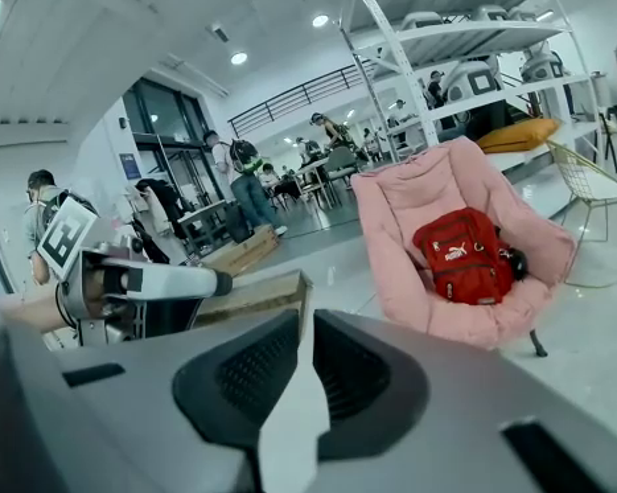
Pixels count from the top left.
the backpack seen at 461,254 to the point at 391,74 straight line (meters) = 1.41
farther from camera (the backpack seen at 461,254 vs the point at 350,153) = point at 350,153
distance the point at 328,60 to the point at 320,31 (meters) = 0.95
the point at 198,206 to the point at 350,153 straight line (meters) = 3.79
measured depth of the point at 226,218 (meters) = 2.08
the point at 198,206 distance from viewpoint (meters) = 4.43
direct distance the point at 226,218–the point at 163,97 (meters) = 5.06
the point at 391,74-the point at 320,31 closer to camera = point at 391,74
